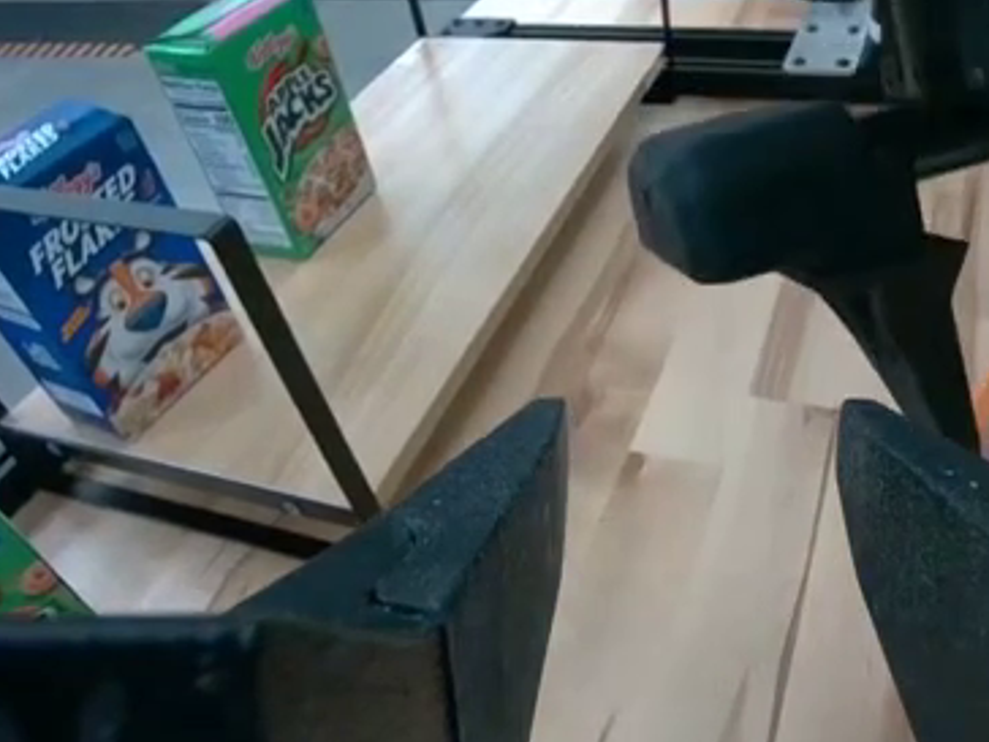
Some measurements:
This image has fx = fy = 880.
the blue cereal box at pixel <101, 297> along-axis offset from the gripper tips (mm) = 227
sideways alignment to the green cereal box at pixel <240, 58> (mm) = 187 to the left
end effector lateral offset to the blue cereal box at pixel <101, 297> (mm) = 218 to the left
